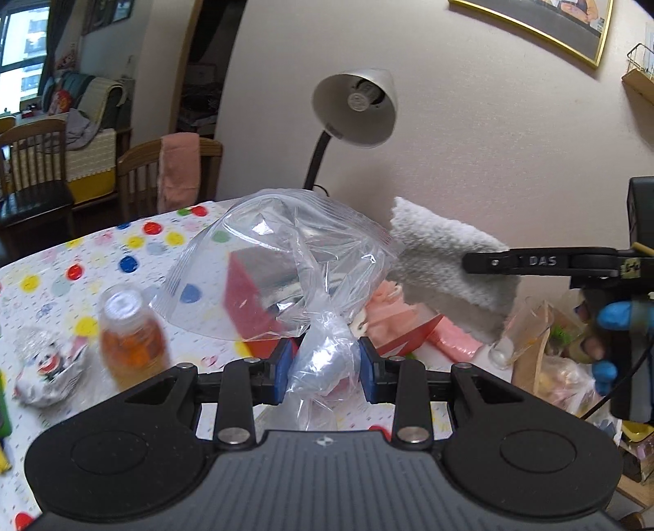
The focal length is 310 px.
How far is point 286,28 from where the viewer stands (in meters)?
0.750

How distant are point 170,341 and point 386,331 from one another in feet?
1.046

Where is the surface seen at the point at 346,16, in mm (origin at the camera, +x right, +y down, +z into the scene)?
(61, -718, 639)

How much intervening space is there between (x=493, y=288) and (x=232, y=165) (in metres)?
1.089

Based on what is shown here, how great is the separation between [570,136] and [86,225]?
226.7 cm

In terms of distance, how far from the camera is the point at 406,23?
0.566m

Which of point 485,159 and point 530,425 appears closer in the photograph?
point 530,425

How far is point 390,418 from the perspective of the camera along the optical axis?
1.279ft

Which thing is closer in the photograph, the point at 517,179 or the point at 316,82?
the point at 517,179

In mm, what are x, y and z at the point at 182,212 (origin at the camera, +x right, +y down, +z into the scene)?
(-327, -136, 640)

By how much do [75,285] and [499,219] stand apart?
887 millimetres

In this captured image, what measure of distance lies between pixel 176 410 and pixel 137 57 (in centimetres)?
218.6

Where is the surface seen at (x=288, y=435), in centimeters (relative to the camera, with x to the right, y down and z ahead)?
(-0.8, 3.6, 6.0)

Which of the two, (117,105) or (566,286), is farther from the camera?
(117,105)

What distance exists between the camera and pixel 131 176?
867mm

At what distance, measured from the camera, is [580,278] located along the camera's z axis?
15.1 centimetres

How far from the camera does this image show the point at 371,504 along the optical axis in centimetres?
4.1

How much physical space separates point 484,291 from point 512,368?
0.434 metres

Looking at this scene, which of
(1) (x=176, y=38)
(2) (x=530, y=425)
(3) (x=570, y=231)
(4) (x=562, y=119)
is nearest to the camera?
(2) (x=530, y=425)

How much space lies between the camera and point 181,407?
0.069 metres

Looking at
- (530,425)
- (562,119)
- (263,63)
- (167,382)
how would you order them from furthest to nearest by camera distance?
(263,63)
(562,119)
(167,382)
(530,425)

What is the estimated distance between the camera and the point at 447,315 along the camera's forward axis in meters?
0.286

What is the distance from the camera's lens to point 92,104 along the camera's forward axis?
136.3 cm
